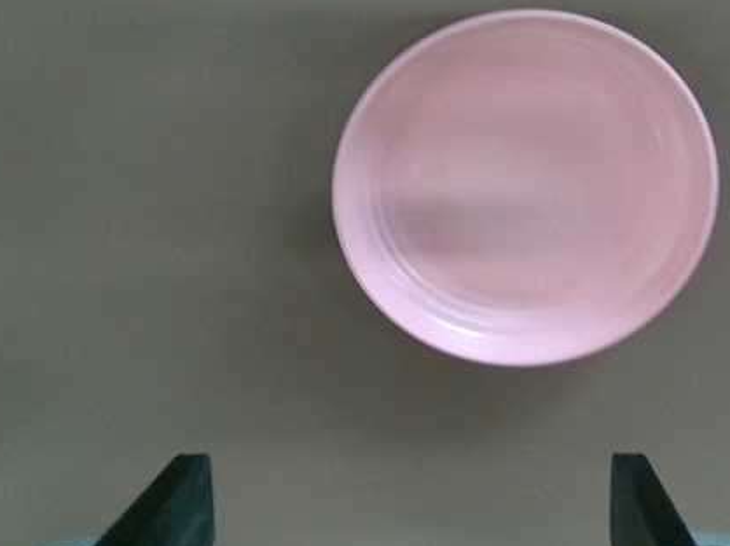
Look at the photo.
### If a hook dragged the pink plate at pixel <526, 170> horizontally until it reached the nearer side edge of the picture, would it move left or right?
right

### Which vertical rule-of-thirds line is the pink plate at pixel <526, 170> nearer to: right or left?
right

